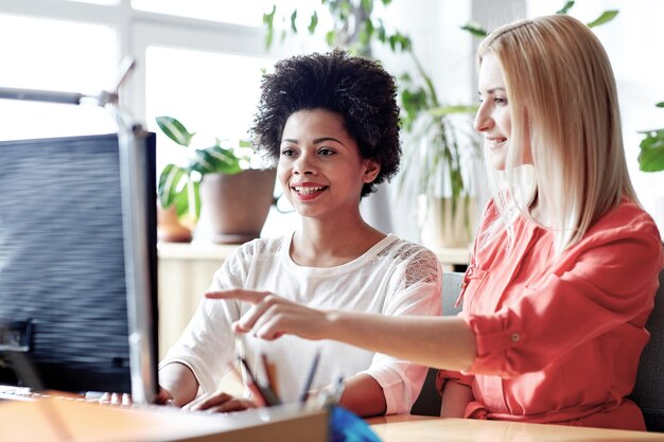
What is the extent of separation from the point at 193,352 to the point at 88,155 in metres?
0.84

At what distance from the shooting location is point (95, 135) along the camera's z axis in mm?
948

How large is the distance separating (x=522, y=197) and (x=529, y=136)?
0.15m

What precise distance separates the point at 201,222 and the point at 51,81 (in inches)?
32.2

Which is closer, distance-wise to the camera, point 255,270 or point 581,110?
point 581,110

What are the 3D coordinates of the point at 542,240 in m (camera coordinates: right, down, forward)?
(0.34, 0.03, 1.53)

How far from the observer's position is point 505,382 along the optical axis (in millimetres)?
1534

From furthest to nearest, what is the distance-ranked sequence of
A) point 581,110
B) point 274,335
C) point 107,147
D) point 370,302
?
1. point 370,302
2. point 581,110
3. point 274,335
4. point 107,147

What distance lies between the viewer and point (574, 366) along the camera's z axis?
145 centimetres

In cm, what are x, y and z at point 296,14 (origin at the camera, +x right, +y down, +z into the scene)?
(-14, -79, 358)

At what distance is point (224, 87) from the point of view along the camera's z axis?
4.02 meters

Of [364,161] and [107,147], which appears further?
[364,161]

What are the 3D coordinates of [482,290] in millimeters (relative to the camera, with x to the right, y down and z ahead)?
(265, 123, 1653)

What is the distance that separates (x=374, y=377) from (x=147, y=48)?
2.59 m

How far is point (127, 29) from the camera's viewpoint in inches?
147

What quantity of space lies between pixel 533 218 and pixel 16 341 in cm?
84

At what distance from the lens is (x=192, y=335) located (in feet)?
5.82

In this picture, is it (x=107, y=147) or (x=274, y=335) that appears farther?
(x=274, y=335)

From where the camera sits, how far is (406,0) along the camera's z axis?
390cm

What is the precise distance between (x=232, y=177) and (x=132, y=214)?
235 cm

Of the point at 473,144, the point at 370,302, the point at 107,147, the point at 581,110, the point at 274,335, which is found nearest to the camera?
the point at 107,147

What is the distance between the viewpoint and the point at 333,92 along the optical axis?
181 cm

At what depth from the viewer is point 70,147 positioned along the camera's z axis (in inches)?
38.2
